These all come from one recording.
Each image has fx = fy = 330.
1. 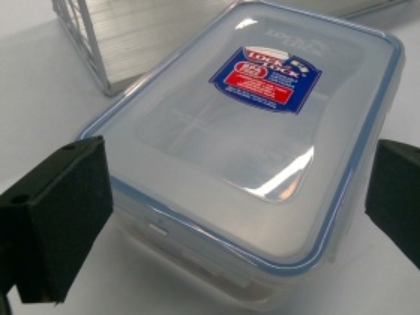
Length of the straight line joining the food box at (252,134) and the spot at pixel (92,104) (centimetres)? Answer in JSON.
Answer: {"value_cm": 16.6}
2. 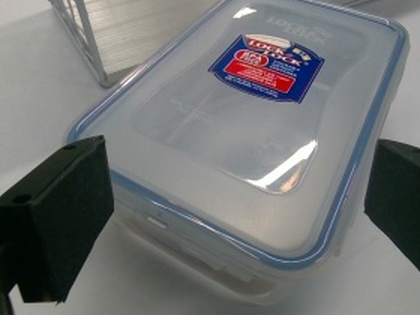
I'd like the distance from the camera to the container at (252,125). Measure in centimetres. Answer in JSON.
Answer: {"value_cm": 15.3}
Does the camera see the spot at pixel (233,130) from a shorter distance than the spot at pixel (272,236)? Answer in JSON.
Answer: {"value": false}
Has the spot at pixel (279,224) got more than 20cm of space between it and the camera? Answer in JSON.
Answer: {"value": false}
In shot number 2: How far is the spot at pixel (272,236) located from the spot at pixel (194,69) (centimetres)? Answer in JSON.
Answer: {"value_cm": 10.0}
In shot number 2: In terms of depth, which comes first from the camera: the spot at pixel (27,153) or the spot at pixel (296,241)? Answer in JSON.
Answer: {"value": "spot at pixel (296,241)"}
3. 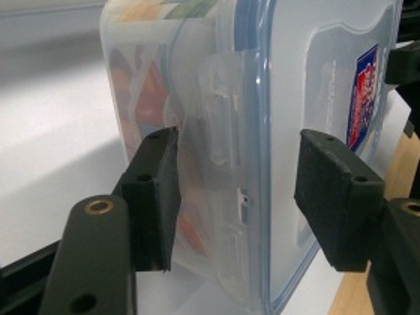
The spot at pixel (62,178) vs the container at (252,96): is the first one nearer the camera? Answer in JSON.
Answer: {"value": false}
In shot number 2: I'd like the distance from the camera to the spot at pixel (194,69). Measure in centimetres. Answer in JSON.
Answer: {"value_cm": 17.6}
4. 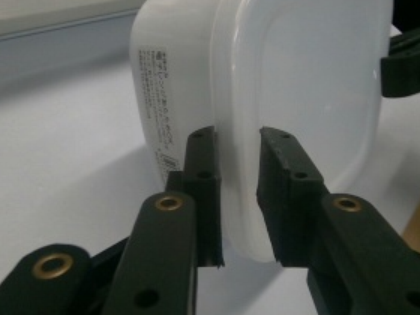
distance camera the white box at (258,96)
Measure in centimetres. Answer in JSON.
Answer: {"value_cm": 11.4}
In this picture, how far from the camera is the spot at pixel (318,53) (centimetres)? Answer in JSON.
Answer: {"value_cm": 15.5}
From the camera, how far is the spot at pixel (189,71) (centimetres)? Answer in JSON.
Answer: {"value_cm": 12.7}
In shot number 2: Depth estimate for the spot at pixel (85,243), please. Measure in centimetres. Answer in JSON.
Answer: {"value_cm": 8.5}
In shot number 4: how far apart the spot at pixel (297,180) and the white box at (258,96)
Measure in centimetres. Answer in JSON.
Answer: {"value_cm": 4.3}
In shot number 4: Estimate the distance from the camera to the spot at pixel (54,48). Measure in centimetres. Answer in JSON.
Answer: {"value_cm": 20.5}
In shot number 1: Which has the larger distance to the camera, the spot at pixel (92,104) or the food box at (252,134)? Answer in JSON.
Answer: {"value": "spot at pixel (92,104)"}
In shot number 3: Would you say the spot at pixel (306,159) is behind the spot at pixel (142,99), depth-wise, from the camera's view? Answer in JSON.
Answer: {"value": false}
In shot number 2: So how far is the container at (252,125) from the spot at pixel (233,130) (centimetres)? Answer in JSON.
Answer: {"value_cm": 1.0}
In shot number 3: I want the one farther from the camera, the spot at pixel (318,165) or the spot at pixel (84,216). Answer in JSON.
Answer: {"value": "spot at pixel (318,165)"}
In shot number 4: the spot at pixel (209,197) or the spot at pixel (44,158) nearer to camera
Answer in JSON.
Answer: {"value": "spot at pixel (209,197)"}
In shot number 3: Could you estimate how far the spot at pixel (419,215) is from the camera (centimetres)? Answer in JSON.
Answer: {"value_cm": 7.4}
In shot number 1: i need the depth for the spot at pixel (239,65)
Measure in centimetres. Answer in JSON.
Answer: {"value_cm": 18.9}
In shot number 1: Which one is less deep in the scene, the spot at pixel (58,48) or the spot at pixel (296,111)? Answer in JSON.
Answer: {"value": "spot at pixel (296,111)"}
